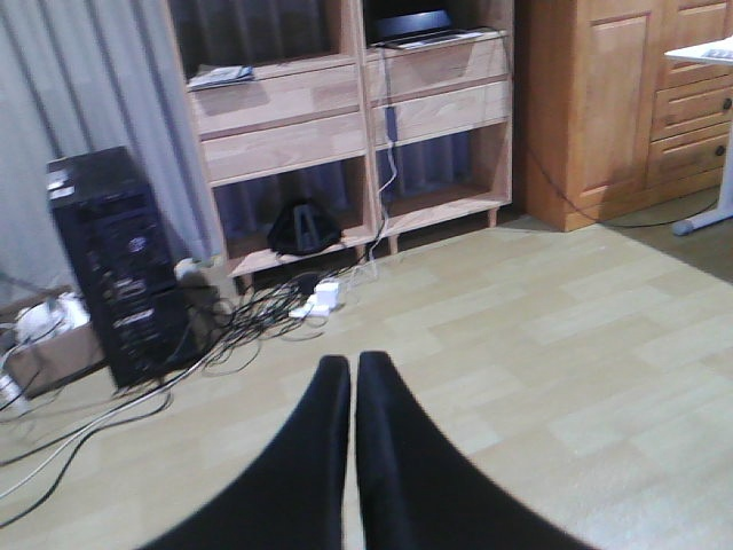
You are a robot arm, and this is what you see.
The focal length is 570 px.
> how long the black computer tower in real life
0.74 m.
> Please report the distance between the lens and the shelf.
1.90 m.
> Roughly how far is the wooden cabinet from the white power strip in the actual scene?
1.22 m.
